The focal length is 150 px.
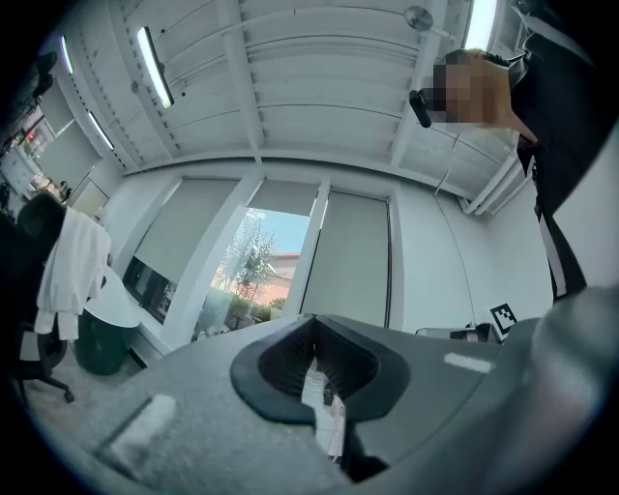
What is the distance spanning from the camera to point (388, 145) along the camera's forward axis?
1.33 metres

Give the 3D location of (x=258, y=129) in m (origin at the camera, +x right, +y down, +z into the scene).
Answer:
(-0.619, -1.404, 1.437)

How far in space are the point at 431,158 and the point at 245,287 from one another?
2.44m

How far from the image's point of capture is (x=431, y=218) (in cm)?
125.8

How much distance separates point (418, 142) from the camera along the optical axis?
46.14 inches

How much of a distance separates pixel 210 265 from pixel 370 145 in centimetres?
205.5

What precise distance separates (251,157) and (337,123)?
122.0 cm

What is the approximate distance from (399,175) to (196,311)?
2.45 meters

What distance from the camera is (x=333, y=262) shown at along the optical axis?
129.8 centimetres

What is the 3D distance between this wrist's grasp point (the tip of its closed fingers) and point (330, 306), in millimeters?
1121

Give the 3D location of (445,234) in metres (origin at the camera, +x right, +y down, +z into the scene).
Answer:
(1.364, -0.107, 1.160)

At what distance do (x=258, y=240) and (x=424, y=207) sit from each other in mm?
1791

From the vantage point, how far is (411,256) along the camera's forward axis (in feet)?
3.47

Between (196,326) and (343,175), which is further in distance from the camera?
(343,175)

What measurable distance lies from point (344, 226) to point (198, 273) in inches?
55.87

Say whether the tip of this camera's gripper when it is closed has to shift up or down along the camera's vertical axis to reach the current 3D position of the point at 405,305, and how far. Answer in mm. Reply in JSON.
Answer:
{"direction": "down", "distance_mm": 372}

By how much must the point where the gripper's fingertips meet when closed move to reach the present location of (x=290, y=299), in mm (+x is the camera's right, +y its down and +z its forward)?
(-135, 302, 807)

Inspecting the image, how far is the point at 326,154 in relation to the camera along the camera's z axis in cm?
146.1

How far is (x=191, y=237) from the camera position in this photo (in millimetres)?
1459

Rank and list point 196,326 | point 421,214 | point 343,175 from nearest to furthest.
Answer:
point 196,326 → point 421,214 → point 343,175

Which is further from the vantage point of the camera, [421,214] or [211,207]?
[211,207]

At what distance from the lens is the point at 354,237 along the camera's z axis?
1.41m

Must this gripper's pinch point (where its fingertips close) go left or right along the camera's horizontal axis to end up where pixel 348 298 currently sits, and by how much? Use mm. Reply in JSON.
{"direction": "right", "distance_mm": 313}

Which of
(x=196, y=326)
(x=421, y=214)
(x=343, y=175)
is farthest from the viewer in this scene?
(x=343, y=175)

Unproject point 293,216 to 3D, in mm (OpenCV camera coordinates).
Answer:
(-172, -302, 1497)

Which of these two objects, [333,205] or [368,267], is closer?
[368,267]

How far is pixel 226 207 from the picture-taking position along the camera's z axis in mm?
1378
